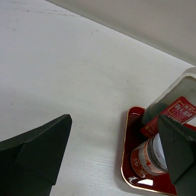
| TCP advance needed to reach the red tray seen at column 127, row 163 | 1.2 centimeters |
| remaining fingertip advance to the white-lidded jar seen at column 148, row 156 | 0.7 centimeters |
